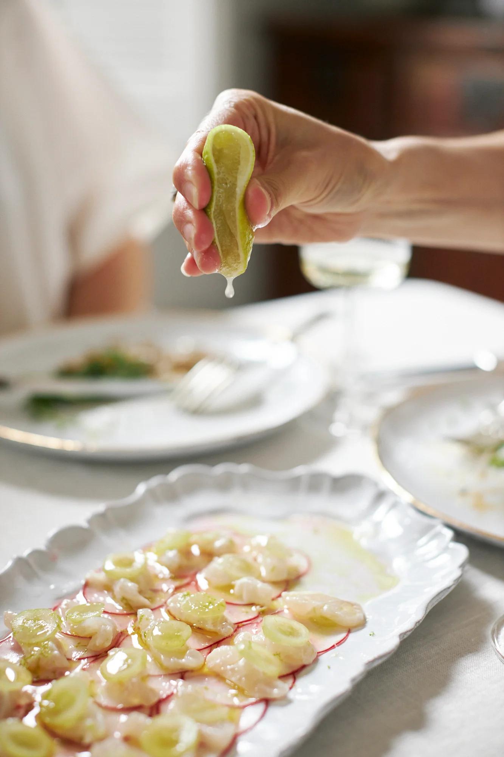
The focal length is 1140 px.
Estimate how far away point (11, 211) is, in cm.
116.3
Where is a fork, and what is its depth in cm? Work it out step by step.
Position in the image: (224, 372)
Opposite edges: (174, 402), (327, 310)
Span in pixels = √((327 − 174)² + (402 − 310)²) = 179 px
Actual span ≈ 13.2 cm
Distance from the camera = focal length × actual span / span in pixels = 1140 × 13.2 / 179 = 84.1 cm
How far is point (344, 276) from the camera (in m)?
0.855
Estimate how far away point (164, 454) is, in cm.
74.1
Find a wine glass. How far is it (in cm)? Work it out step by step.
Position in the image: (352, 278)
Opposite edges: (339, 436), (359, 237)
Span in pixels = √((359 − 339)² + (436 − 237)²) = 200 px
Actual span ≈ 15.2 cm
Distance from the camera = focal length × actual span / span in pixels = 1140 × 15.2 / 200 = 86.6 cm
